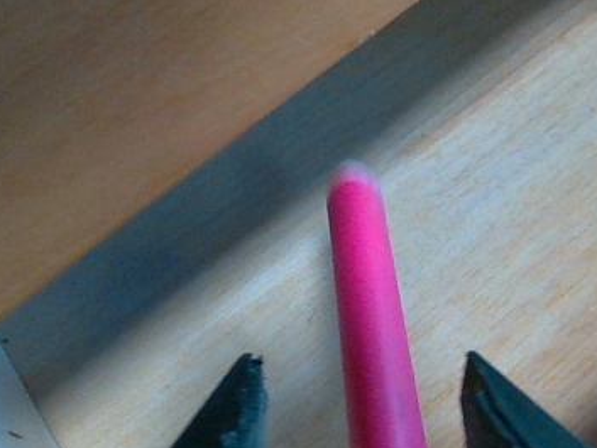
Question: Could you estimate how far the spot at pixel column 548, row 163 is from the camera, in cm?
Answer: 25.0 cm.

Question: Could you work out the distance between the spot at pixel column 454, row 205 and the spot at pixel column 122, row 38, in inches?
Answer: 6.9 in.

